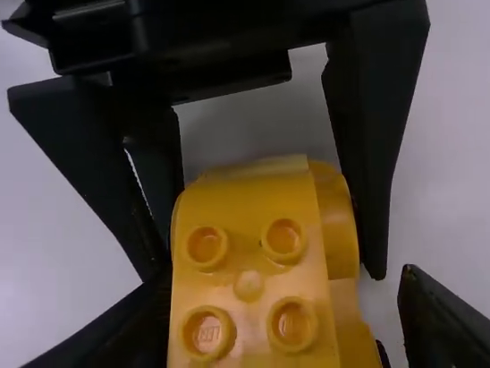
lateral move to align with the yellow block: Left by 0.2 inches.
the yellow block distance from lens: 2.8 inches.
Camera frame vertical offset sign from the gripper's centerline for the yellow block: Up.
